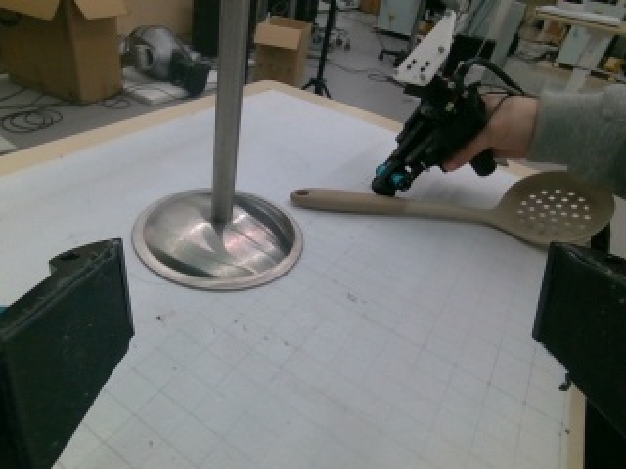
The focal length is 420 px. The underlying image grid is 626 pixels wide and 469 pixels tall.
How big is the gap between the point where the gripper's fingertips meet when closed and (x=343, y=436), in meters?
0.172

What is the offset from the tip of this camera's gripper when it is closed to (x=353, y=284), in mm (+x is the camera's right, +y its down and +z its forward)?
(29, 35, 243)

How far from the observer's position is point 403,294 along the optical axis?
14.14 inches

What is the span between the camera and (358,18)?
4.657m

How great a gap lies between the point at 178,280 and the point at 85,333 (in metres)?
0.255

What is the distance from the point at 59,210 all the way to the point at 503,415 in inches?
15.15

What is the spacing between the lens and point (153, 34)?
225.0 cm

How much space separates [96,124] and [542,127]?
187.5cm

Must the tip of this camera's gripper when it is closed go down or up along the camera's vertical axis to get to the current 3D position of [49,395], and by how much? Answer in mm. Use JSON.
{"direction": "down", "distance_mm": 18}

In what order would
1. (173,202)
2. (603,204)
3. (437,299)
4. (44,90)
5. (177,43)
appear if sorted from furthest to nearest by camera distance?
(177,43) > (44,90) > (603,204) > (173,202) > (437,299)

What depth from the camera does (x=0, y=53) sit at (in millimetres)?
2013

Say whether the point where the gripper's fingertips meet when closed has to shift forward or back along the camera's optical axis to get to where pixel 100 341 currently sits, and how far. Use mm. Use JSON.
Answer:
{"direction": "back", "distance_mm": 37}

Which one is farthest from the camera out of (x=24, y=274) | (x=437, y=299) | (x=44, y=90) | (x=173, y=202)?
(x=44, y=90)

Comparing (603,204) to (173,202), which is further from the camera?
(603,204)

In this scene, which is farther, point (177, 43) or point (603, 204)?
point (177, 43)

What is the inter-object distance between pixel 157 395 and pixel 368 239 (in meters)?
0.244

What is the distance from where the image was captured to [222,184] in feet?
1.144

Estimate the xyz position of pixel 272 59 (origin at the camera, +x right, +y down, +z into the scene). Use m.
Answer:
(-0.250, -1.083, 2.601)

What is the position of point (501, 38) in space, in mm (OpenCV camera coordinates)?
(1454, -1521, 3340)

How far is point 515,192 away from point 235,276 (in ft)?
1.078

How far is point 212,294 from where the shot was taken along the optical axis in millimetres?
317

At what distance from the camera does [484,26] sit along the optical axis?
3358 mm

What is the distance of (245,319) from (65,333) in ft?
0.794

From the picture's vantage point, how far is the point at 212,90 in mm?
2355

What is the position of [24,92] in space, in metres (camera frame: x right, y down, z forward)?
(-1.411, -0.695, 1.973)

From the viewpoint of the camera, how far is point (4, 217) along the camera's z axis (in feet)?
1.123

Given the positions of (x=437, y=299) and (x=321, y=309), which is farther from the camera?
(x=437, y=299)
